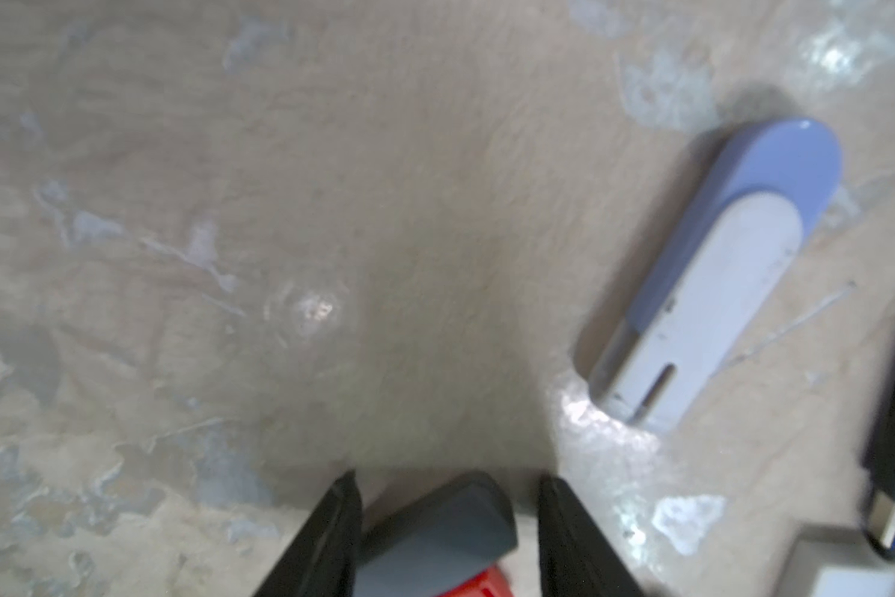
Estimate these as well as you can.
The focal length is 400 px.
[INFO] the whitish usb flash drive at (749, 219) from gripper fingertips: 8 cm
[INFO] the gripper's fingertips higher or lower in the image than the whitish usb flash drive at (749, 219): lower
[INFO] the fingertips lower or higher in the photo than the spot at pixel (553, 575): higher
